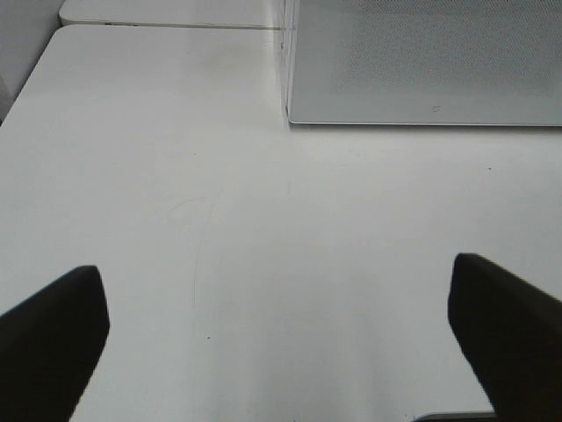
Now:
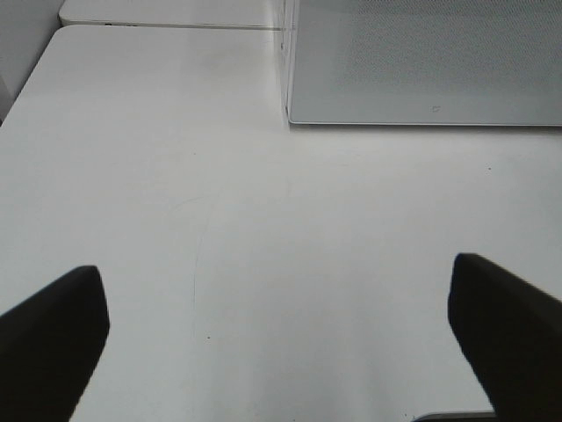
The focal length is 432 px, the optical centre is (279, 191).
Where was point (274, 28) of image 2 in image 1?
[274, 28]
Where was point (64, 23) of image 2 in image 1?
[64, 23]
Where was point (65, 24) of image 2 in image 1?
[65, 23]
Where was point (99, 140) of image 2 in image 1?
[99, 140]
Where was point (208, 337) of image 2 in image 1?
[208, 337]
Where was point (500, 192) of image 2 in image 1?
[500, 191]
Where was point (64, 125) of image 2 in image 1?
[64, 125]
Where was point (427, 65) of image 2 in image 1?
[427, 65]
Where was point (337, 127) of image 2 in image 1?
[337, 126]
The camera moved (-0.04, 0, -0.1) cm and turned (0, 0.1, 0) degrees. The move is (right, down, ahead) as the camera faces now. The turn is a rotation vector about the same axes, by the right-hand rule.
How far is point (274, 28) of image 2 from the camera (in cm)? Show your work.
In image 1: (274, 28)
Lens distortion: small
With the camera's turn undone = (274, 28) rotated by (0, -0.1, 0) degrees = (273, 28)
Disparity in x = 273 - 274 = -1 px, too small to triangulate
Depth by eye ≈ 70.6 cm
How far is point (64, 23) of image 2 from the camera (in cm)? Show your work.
In image 1: (64, 23)
Lens distortion: small
With the camera's turn undone = (64, 23) rotated by (0, -0.1, 0) degrees = (63, 23)
Disparity in x = 63 - 64 = -1 px, too small to triangulate
Depth by eye ≈ 70.3 cm
